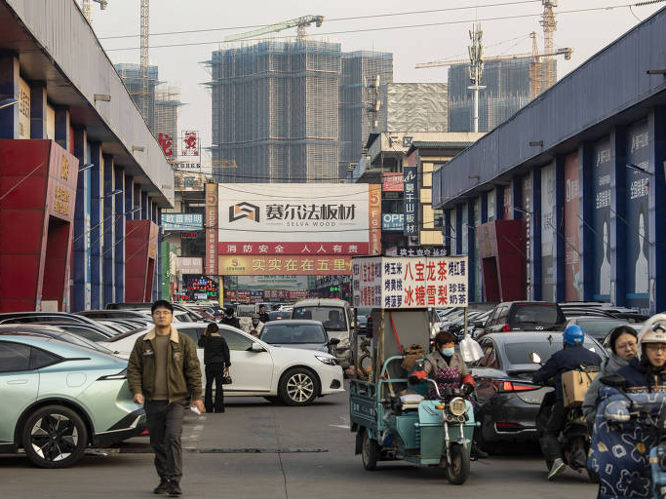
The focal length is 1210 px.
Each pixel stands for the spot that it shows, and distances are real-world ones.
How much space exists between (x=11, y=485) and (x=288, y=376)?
34.7 ft

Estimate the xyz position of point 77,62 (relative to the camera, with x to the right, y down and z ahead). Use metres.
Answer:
(-8.86, -6.48, 41.76)

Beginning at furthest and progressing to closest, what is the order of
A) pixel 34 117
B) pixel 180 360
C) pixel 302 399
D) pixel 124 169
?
1. pixel 124 169
2. pixel 34 117
3. pixel 302 399
4. pixel 180 360

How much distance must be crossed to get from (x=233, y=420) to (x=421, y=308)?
668 cm

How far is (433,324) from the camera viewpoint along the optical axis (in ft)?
46.5

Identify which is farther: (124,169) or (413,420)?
(124,169)

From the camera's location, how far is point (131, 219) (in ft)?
234

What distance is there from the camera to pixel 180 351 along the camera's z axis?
11.3 metres

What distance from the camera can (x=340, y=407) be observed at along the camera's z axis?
870 inches

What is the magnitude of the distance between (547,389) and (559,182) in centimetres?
4333

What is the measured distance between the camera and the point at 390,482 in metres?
12.3

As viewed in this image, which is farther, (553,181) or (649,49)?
(553,181)

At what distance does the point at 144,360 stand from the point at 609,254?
39225 millimetres

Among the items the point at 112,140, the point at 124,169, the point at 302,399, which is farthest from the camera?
the point at 124,169

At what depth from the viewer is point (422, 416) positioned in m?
12.1

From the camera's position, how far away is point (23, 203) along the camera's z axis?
3370 cm

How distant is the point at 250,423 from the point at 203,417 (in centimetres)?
135

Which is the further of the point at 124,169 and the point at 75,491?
the point at 124,169

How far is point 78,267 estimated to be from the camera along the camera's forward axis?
4990 centimetres

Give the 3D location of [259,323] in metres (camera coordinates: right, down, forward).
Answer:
(-2.70, 2.72, 44.57)

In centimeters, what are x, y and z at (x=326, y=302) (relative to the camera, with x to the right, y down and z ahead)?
(-19, 150, 3409)

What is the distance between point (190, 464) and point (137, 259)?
54.8 m

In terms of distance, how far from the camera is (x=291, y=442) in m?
16.3
